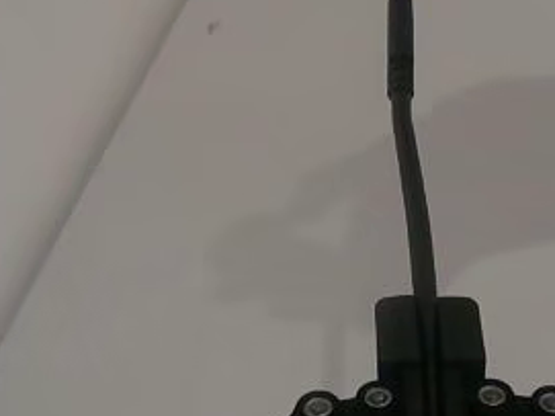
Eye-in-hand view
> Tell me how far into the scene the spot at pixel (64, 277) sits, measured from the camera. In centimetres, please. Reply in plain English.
Roughly 42.1 centimeters.
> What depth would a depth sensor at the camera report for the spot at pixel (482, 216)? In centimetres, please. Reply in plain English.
The camera is 31.5 centimeters from the spot at pixel (482, 216).
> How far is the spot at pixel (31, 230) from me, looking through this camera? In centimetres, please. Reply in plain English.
It's 46.4 centimeters away.
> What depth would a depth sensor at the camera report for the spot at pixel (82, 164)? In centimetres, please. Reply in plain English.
Depth: 49.2 centimeters.
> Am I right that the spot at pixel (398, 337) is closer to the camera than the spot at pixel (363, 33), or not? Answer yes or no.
Yes
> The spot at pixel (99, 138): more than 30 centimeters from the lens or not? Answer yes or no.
Yes
